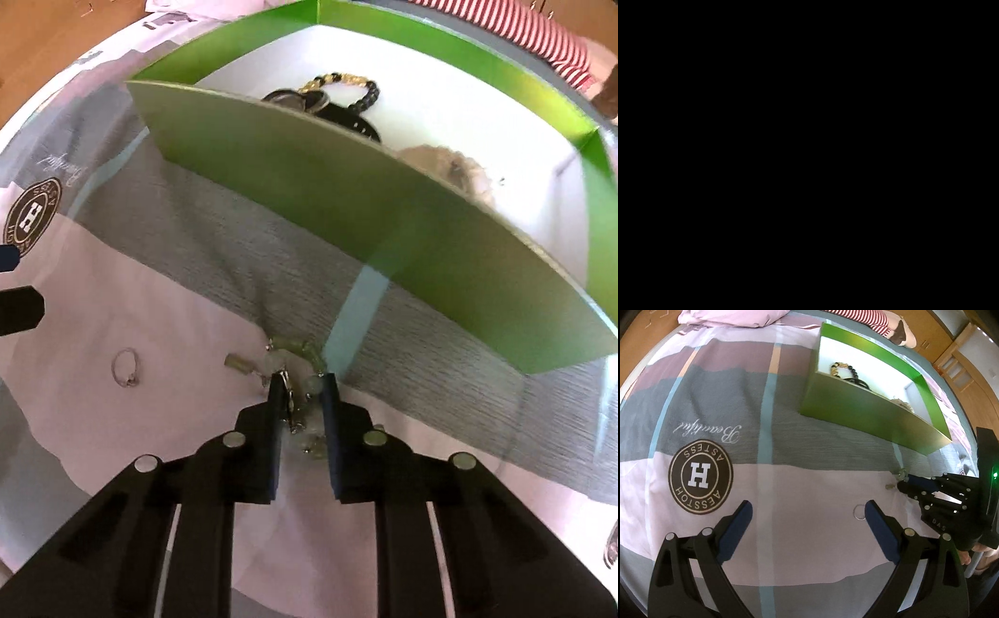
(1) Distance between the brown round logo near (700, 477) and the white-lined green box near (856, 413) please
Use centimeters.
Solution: roughly 19.2 centimeters
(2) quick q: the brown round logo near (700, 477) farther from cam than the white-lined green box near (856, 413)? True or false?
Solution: false
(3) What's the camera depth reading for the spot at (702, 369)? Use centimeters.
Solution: roughly 16.1 centimeters
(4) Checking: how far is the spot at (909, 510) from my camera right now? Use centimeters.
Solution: roughly 18.5 centimeters
